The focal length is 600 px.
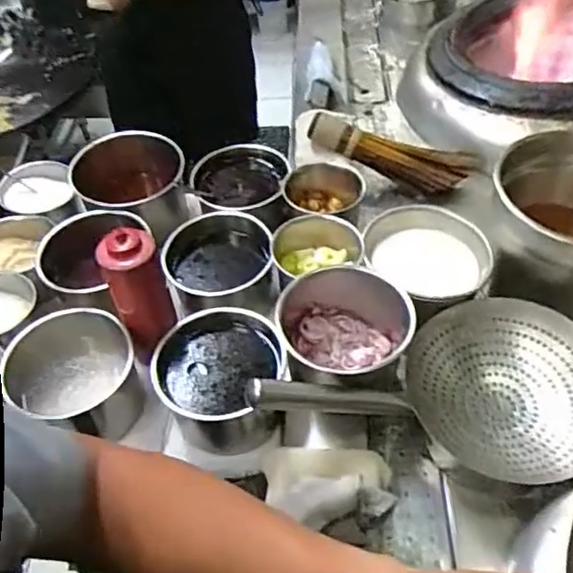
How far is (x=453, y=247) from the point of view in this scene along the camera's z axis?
898mm

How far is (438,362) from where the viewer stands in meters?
0.794

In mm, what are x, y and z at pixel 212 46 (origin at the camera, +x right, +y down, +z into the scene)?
(-218, -707, 1773)

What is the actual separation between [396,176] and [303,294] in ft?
1.283

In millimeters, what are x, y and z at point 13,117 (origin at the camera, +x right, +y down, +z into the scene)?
(-549, -340, 1211)

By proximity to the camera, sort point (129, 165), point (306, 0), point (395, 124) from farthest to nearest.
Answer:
point (306, 0) > point (395, 124) > point (129, 165)

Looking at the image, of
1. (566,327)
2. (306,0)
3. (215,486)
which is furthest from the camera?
(306,0)

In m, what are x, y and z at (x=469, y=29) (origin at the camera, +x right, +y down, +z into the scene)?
(0.399, -0.560, 1.312)

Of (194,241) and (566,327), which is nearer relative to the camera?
(566,327)

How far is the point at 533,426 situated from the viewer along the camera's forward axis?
74.3cm

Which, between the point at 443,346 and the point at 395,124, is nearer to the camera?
the point at 443,346

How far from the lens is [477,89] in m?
1.107

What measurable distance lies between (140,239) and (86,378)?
0.210 m

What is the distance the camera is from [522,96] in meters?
1.065

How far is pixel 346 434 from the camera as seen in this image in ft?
2.489

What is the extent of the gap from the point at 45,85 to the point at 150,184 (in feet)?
1.655

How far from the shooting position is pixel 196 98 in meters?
1.934

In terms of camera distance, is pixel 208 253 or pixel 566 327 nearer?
pixel 566 327

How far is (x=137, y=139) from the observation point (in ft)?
3.385

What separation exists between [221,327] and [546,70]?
97.7 cm

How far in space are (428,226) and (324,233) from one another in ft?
0.519

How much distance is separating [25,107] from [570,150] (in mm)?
1037

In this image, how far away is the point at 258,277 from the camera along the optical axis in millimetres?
824
